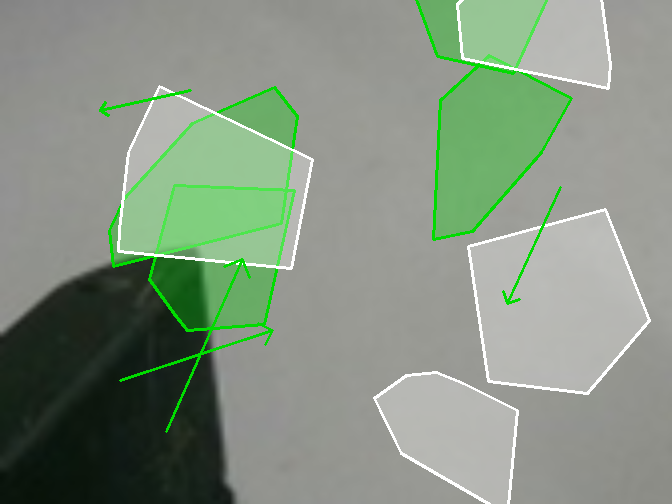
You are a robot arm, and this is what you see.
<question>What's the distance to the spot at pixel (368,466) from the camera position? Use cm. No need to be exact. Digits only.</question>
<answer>17</answer>
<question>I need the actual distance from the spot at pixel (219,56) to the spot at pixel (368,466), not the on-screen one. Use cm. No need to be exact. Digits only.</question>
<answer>11</answer>
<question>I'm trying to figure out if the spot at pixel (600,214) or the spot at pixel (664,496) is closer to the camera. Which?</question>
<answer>spot at pixel (664,496)</answer>
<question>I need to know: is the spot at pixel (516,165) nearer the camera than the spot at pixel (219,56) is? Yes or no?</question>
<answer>Yes.</answer>
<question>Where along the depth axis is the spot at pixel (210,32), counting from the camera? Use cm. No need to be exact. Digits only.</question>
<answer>25</answer>
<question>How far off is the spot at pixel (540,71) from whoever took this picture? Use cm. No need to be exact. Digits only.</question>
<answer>20</answer>
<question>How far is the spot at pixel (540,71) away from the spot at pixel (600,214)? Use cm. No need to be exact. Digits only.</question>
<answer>4</answer>
